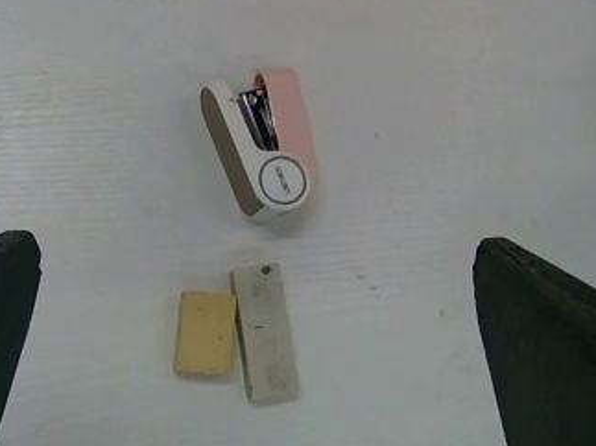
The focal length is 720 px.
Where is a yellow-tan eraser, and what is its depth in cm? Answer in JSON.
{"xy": [205, 312], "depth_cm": 28.9}
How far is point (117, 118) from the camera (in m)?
0.311
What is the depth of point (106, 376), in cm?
28.2
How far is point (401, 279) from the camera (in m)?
0.328
